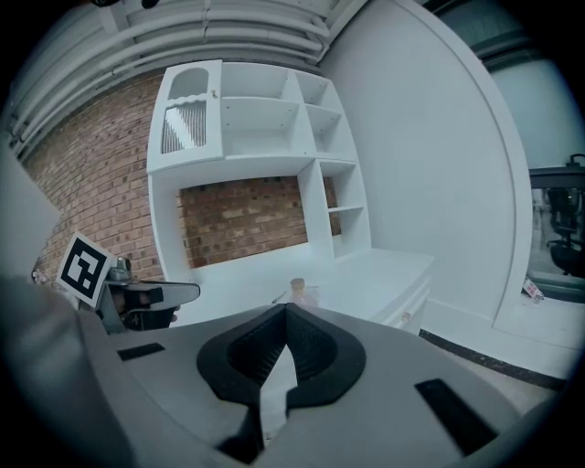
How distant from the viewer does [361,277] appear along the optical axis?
1.440 feet

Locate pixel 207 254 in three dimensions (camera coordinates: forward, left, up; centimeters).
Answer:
(71.5, 47.7, -12.0)

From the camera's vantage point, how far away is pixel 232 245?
2.502 feet

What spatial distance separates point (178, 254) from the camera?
52.7cm

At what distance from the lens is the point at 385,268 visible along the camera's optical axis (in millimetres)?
460

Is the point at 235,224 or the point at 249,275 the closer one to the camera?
the point at 249,275

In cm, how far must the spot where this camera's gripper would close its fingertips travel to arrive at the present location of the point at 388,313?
34.7

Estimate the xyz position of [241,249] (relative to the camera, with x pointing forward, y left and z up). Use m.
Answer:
(0.782, 0.292, -0.091)

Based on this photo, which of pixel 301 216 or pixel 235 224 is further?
pixel 301 216

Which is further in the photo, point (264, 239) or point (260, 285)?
point (264, 239)

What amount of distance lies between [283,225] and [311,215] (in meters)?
0.205

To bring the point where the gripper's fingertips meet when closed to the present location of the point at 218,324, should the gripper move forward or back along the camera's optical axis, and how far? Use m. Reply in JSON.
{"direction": "back", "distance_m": 0.037}

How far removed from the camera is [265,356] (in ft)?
0.243

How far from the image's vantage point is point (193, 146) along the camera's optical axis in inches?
15.74

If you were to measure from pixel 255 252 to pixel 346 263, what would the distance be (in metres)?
0.517

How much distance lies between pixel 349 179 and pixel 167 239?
95.6cm

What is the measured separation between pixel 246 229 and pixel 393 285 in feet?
2.437

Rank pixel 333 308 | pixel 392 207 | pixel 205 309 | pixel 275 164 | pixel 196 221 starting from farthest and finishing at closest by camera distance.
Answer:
pixel 392 207
pixel 196 221
pixel 275 164
pixel 205 309
pixel 333 308

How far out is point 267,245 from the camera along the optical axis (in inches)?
32.86

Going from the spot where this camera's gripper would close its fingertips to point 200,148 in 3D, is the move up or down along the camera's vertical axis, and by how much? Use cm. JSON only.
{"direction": "up", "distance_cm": 36.6}

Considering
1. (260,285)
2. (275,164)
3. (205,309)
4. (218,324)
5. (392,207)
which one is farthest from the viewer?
(392,207)

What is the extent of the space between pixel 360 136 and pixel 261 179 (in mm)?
782

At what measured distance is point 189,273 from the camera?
1.963ft

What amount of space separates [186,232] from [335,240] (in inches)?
36.45

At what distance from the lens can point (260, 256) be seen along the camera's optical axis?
0.755 meters

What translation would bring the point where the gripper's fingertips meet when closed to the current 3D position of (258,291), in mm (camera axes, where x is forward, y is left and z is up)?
(364, 113, -155)

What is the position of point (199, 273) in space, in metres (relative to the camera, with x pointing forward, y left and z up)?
(0.637, 0.485, -0.212)
